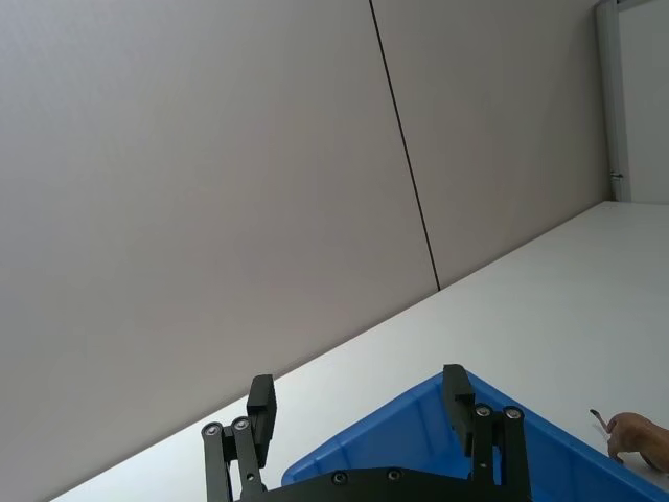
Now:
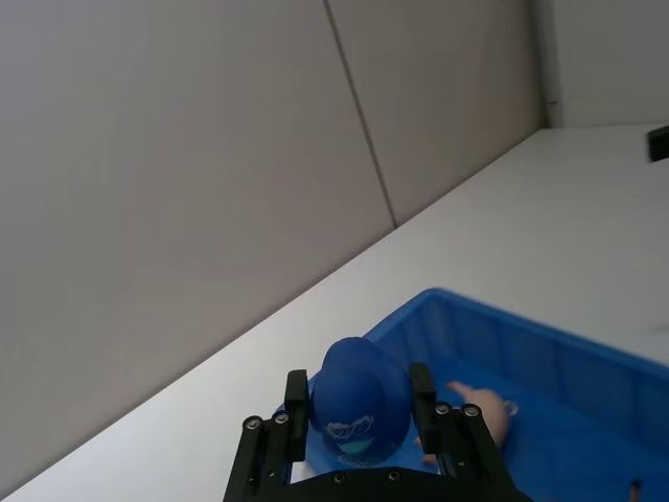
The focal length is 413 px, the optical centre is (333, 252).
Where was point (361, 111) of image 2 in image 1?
[413, 175]
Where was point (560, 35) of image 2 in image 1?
[631, 109]
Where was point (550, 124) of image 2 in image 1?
[615, 198]
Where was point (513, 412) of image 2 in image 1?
out of view
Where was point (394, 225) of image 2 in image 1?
[438, 287]
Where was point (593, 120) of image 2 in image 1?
[664, 198]
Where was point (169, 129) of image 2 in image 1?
[230, 183]
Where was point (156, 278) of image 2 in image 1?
[200, 317]
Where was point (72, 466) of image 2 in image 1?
[101, 484]
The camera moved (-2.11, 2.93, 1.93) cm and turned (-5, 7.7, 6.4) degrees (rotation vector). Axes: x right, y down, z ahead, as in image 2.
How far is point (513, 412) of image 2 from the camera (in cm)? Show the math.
In image 1: out of view, so can't triangulate
Depth by eye ≈ 31.4 cm
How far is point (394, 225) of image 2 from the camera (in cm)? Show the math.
In image 1: (438, 287)
Lens distortion: small
Without the rotation = (438, 287) rotated by (5, -7.7, -6.4) degrees = (382, 242)
Disparity in y = 242 - 225 = 17 px
Pixels from centre = 242 - 252 = -10 px
Depth = (focal length × move down - pixels from centre × move ahead) / disparity = (413 × 2.93 - (-10) × 1.93) / 17 = (1210.09 - (-19.3)) / 17 = 1229.39 / 17 = 72.3 cm
